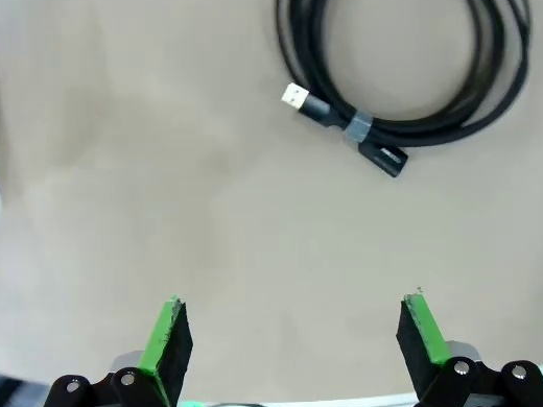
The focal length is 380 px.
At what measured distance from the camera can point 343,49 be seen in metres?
0.222

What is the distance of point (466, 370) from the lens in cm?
8.8

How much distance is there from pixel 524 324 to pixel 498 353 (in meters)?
0.038

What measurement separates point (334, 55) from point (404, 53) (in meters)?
0.045

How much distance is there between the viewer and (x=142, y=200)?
0.276 m

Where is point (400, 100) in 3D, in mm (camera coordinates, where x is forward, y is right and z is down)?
(228, 82, -66)

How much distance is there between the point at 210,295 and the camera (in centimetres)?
29.8

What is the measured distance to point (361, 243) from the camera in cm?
26.5

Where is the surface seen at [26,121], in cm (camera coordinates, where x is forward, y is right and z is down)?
(26.7, -20.6, -6.9)

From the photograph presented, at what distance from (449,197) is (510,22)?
0.432 feet

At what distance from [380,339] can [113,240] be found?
235mm

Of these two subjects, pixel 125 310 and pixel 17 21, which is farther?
pixel 125 310

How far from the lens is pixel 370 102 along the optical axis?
0.231m

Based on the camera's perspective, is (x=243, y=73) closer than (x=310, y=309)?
Yes

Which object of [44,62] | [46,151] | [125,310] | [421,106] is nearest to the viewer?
[421,106]

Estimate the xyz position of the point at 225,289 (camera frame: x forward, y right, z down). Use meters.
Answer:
(0.294, -0.037, 0.068)

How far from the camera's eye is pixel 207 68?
0.778 ft

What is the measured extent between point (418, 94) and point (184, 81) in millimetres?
154

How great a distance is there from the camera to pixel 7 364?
1.282 ft

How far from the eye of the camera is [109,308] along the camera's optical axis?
31.9 centimetres

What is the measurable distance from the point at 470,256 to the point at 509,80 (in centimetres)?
13.2

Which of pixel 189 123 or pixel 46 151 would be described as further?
pixel 46 151

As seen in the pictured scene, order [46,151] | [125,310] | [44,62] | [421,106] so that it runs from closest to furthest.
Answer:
[421,106] < [44,62] < [46,151] < [125,310]
